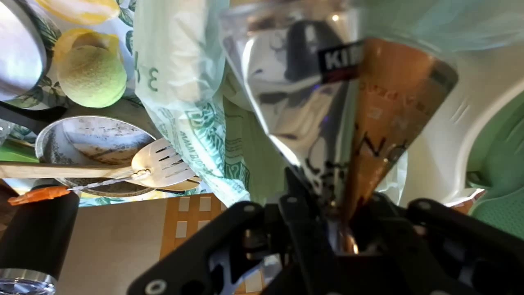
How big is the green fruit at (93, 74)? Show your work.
Actual size: about 6.5 cm
Endpoints: (75, 101), (110, 52)
Size in pixels = sqrt((110 - 75)^2 + (101 - 52)^2) = 60 px
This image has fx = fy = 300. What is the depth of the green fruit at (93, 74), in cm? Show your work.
Distance from the camera = focal length * actual size / size in pixels = 300 * 6.5 / 60 = 32.5 cm
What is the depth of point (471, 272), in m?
0.10
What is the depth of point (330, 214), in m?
0.13
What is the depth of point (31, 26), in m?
0.31
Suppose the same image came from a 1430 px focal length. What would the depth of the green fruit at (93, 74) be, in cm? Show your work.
Distance from the camera = focal length * actual size / size in pixels = 1430 * 6.5 / 60 = 154.9 cm
